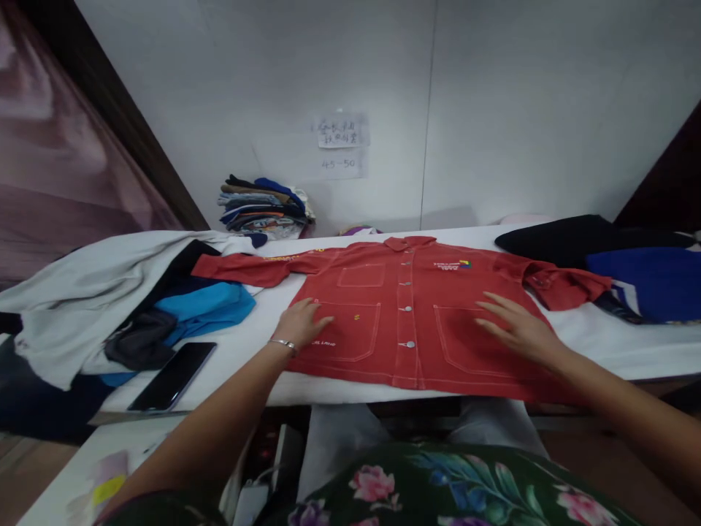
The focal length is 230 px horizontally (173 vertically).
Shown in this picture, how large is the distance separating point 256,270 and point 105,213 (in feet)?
3.900

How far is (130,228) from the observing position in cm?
153.0

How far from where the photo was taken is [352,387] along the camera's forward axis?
15.36 inches

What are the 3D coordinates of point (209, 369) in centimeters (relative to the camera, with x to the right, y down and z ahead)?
(-28.5, 28.8, 47.3)

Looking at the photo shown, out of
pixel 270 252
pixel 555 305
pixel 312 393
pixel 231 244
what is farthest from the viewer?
pixel 270 252

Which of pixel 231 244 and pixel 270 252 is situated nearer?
pixel 231 244

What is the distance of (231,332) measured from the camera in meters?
0.557

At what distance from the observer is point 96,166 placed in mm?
1248

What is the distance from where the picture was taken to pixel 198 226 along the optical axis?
2119 mm

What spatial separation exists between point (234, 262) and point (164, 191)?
1.713 meters

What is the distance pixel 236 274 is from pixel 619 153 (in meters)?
2.394

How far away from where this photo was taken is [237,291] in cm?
61.9

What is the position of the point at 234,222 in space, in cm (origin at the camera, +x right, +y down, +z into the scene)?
(-65.6, -30.5, 131.3)

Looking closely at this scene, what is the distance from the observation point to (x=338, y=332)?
0.508m

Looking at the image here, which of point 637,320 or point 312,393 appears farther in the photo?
point 637,320

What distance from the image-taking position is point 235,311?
1.914 feet

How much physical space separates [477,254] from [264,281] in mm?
705

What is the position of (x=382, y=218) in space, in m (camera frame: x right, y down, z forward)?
(0.240, -0.435, 1.664)

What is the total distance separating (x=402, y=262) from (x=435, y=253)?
14.0 cm

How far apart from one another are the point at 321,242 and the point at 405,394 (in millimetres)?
789

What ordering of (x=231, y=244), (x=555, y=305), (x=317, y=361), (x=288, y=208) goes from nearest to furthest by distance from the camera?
1. (x=317, y=361)
2. (x=555, y=305)
3. (x=231, y=244)
4. (x=288, y=208)

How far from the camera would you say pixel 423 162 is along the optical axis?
1.430 metres

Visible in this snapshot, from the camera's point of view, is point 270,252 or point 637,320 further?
point 270,252
